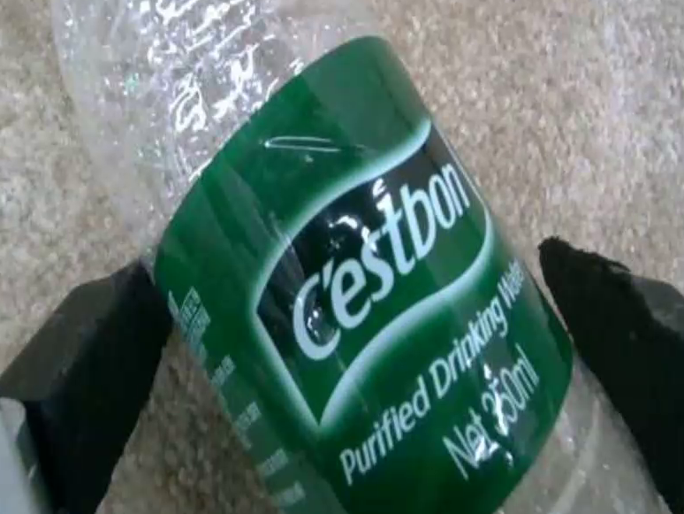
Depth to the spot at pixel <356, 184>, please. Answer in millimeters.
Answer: Roughly 67mm
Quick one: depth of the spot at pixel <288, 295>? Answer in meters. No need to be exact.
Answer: Roughly 0.07m
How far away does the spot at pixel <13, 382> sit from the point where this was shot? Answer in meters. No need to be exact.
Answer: Roughly 0.07m
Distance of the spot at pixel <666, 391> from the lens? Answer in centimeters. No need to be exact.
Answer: Roughly 9cm
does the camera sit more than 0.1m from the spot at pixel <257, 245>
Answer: No
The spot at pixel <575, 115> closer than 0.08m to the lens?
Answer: No
